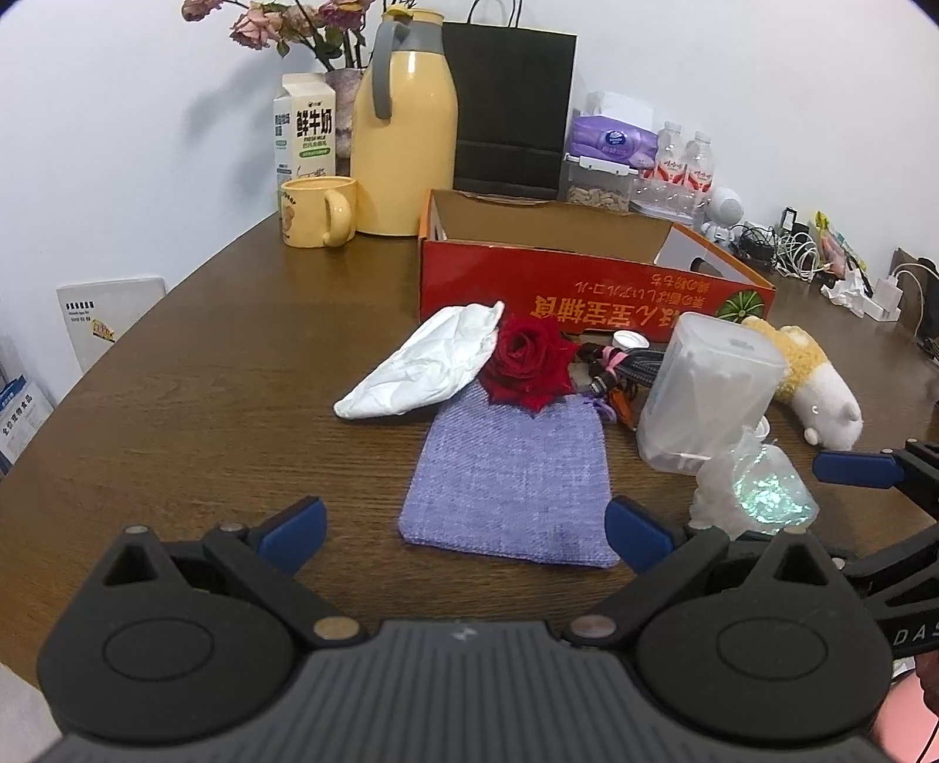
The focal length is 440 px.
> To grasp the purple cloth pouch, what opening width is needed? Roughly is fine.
10 centimetres.
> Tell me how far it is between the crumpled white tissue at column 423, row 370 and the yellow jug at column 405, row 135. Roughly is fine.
38 centimetres.
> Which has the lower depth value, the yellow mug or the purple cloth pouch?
The purple cloth pouch.
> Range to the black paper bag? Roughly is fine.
56 centimetres.
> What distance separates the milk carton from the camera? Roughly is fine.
51 centimetres.
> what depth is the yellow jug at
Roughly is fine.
46 centimetres.
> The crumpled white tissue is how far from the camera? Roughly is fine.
23 centimetres.
